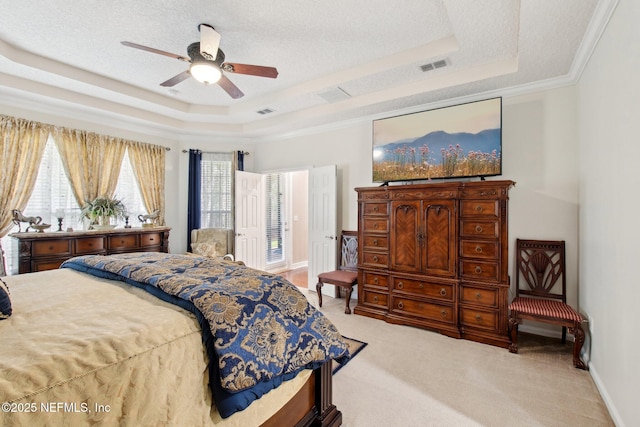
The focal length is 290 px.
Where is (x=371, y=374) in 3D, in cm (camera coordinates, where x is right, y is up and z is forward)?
(44, -137, 248)

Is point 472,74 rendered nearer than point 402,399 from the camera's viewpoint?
No

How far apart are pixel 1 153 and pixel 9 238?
1052 mm

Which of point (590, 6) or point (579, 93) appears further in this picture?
point (579, 93)

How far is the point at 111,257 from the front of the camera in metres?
2.24

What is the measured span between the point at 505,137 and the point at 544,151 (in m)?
0.43

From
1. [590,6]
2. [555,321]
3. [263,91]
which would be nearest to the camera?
[590,6]

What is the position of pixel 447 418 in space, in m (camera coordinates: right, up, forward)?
(0.86, -1.39, 1.97)

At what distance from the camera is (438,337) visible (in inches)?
126

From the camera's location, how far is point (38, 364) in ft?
2.86

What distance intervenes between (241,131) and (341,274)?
3.23 meters

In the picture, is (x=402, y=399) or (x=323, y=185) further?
(x=323, y=185)

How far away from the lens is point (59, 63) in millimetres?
3365

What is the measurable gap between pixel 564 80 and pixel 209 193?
5466mm

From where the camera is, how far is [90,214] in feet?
13.4

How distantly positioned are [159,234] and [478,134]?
4.74 metres

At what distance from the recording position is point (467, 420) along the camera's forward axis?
1.95m

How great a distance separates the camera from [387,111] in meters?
4.25

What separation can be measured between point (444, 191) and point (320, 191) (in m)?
2.12

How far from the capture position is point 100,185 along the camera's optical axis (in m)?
4.39

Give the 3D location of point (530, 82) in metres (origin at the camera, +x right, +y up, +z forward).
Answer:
(2.37, 1.48, 3.28)

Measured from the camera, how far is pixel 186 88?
4.03m

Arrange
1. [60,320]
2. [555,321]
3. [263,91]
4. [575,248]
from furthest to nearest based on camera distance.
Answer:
[263,91] > [575,248] > [555,321] > [60,320]
